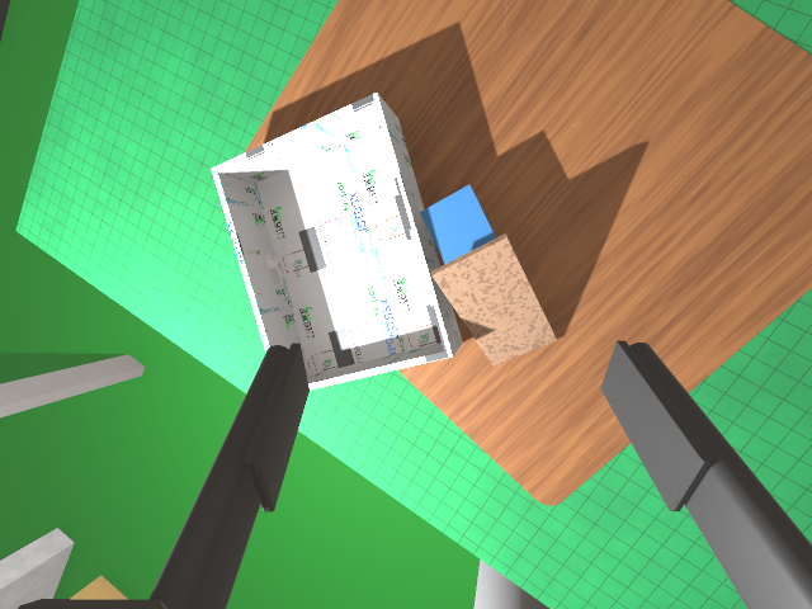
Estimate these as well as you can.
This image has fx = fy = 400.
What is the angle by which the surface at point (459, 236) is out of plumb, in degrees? 90
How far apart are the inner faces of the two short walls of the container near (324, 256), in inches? 8
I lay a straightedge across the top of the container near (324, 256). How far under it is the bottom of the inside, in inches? 2
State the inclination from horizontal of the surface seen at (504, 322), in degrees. 38
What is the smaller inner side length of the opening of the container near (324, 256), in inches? 6
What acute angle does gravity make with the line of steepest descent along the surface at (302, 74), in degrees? 89
